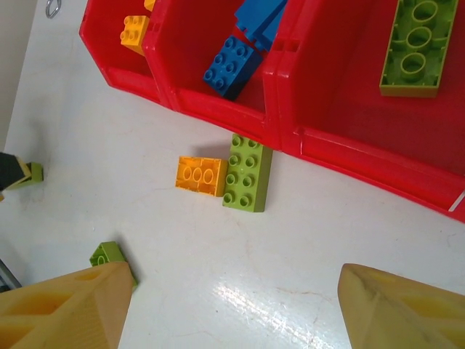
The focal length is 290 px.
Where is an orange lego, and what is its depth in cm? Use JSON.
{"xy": [200, 174], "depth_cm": 25.5}
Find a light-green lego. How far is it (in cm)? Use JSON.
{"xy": [107, 252], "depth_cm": 32.4}
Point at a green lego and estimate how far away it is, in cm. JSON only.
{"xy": [423, 22], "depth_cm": 17.2}
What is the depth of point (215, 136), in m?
0.282
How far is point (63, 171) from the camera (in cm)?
43.7
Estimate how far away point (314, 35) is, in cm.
16.1
